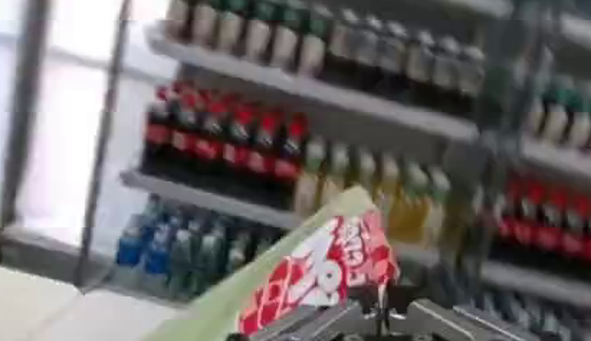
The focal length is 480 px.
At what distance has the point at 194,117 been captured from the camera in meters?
1.295

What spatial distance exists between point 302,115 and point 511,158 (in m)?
0.619

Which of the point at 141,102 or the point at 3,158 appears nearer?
the point at 141,102

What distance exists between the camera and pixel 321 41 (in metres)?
1.257

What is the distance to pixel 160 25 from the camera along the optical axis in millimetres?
1312

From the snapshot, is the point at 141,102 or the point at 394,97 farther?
the point at 141,102

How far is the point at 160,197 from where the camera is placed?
5.205ft

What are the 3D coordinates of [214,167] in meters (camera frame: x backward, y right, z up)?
(-1.316, -0.212, 0.007)

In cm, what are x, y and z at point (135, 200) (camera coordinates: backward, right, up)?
(-177.5, -56.4, -10.9)

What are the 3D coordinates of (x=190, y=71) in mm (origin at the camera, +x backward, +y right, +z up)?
(-1597, -335, 322)

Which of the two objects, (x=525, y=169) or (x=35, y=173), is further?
(x=35, y=173)

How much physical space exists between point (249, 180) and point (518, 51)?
2.549 feet

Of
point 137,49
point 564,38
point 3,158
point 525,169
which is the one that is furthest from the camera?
point 3,158

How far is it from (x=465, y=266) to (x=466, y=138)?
340mm

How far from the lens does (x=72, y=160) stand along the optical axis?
199.6cm

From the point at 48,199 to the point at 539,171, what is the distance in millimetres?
1890

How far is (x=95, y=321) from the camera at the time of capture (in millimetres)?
560

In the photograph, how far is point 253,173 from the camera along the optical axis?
1.311 m

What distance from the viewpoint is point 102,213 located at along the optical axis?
175.6 cm

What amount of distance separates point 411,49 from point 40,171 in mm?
1563

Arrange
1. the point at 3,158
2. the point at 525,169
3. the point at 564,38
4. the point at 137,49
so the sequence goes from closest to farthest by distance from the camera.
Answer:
the point at 564,38 → the point at 525,169 → the point at 137,49 → the point at 3,158

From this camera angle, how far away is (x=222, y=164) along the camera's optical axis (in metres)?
1.311

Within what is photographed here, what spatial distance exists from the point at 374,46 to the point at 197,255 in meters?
0.745
